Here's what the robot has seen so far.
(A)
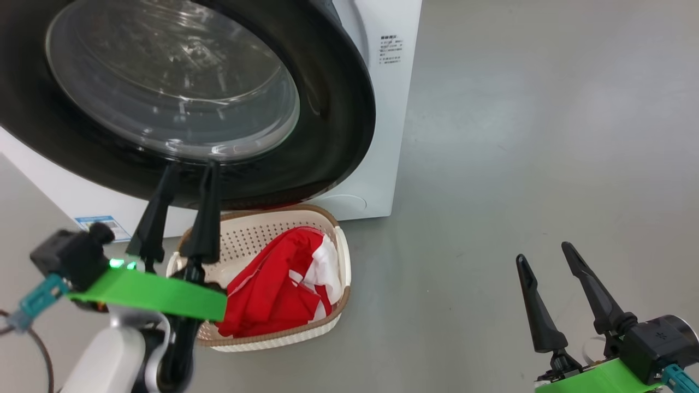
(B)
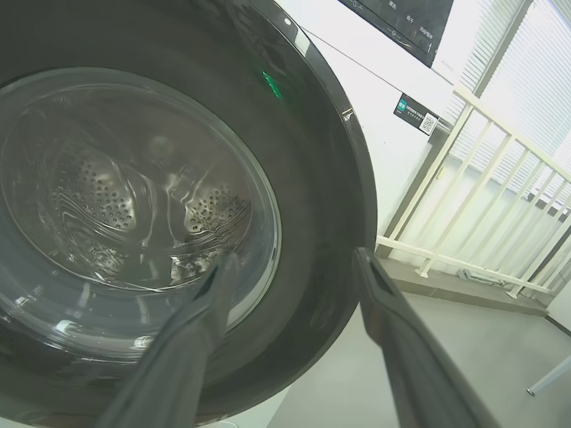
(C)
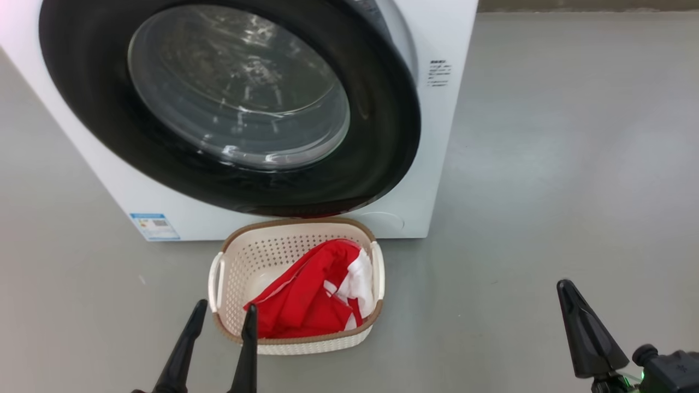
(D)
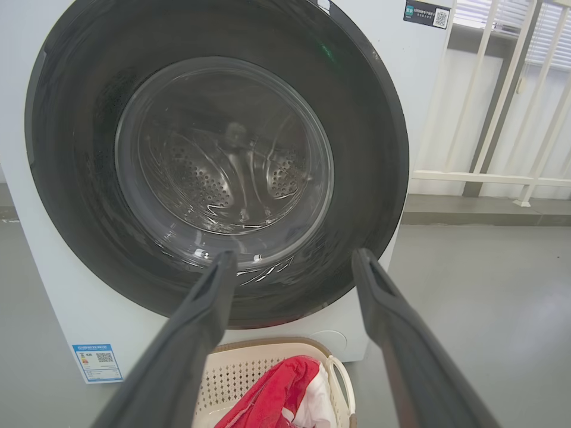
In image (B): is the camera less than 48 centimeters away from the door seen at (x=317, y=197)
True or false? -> true
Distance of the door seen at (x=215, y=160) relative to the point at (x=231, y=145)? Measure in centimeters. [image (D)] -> 3.7 centimeters
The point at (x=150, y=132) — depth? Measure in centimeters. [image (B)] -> 28.8 centimeters
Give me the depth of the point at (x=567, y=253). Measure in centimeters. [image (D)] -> 116.5 centimeters
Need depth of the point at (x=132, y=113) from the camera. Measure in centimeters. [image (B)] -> 27.2 centimeters
